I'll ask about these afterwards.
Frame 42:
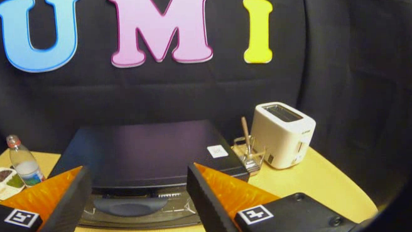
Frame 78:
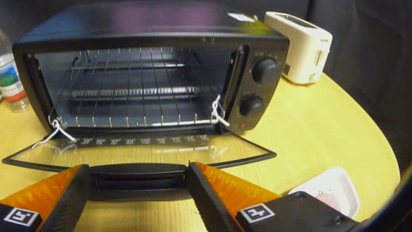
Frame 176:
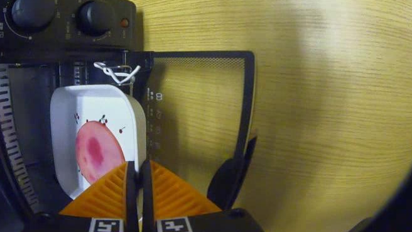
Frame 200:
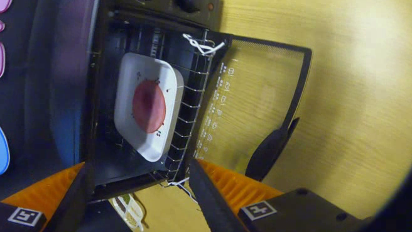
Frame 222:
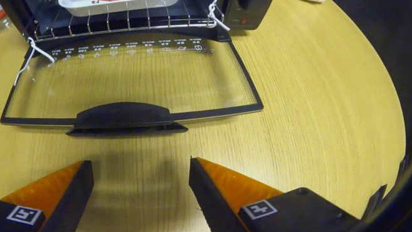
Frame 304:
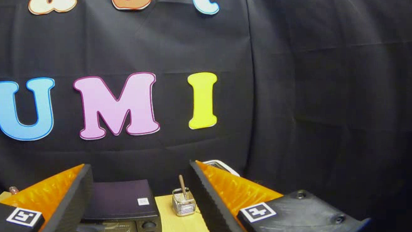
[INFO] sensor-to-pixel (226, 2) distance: 96.9 centimetres
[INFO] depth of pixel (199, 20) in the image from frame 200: 22.8 centimetres
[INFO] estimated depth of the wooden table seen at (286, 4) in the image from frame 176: 15.4 centimetres
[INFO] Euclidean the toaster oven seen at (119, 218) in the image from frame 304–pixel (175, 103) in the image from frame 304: 61.4 centimetres
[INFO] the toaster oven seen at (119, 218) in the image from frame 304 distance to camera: 48.7 centimetres
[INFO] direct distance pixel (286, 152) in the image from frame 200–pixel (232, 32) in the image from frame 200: 20.8 centimetres
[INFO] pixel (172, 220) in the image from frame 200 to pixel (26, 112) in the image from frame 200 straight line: 54.6 centimetres
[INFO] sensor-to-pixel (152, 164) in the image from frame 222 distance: 18.6 centimetres
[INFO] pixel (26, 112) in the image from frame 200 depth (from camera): 43.6 centimetres
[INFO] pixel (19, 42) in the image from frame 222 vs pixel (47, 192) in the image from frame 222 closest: pixel (47, 192) in the image from frame 222
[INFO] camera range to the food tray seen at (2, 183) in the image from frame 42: 34.3 centimetres
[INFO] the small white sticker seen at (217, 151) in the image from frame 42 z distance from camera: 41.6 centimetres
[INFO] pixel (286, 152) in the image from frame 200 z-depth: 25.2 centimetres
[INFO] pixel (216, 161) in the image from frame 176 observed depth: 21.5 centimetres
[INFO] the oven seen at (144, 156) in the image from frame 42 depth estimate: 38.9 centimetres
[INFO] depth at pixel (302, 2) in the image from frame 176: 14.7 centimetres
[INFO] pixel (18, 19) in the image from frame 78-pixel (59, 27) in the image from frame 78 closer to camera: pixel (59, 27) in the image from frame 78
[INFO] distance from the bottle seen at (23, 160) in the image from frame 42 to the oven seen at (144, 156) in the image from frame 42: 28.5 centimetres
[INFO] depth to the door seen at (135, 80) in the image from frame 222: 22.2 centimetres
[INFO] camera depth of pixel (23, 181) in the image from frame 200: 47.0 centimetres
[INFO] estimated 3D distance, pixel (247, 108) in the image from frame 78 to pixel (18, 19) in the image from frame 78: 74.0 centimetres
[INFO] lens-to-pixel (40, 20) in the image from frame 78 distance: 41.5 centimetres
